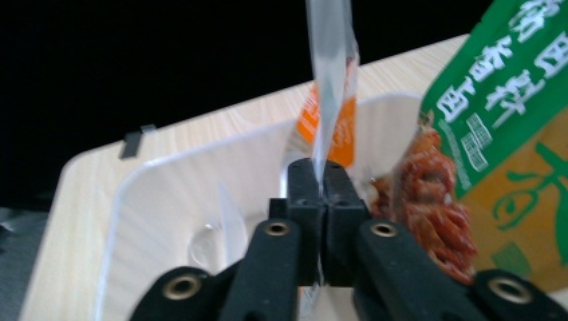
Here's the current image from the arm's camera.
The distance of the green snack bag @ 500,100 from the spot at 499,194 is about 2.0 inches.
In camera coordinates, the green snack bag @ 500,100 has a depth of 5.7 inches.
The photo places the spot at 462,253 at a depth of 5.3 inches.
The range from the camera to the spot at 499,194 is 4.9 inches.
The spot at 516,58 sits 5.8 inches from the camera.
